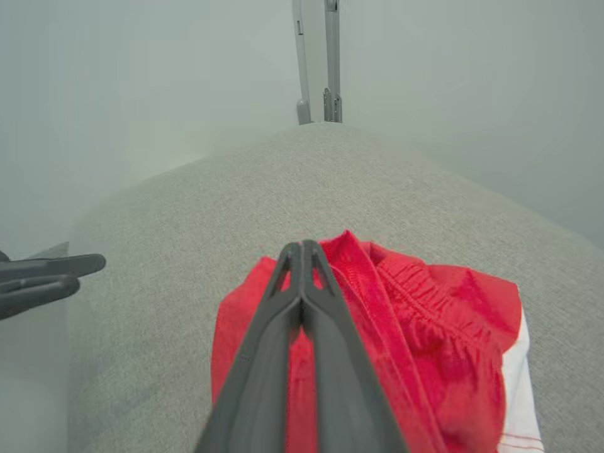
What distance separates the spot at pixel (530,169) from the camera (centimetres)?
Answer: 57.9 cm or so.
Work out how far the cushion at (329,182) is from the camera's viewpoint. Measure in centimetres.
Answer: Depth: 39.7 cm.
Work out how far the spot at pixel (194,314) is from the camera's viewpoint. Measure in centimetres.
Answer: It's about 27.3 cm away.
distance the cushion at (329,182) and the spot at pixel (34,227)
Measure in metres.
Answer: About 0.774 m apart.
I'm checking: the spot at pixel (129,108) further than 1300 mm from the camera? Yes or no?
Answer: no
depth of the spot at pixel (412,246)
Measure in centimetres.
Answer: Somewhere near 29.7 cm.
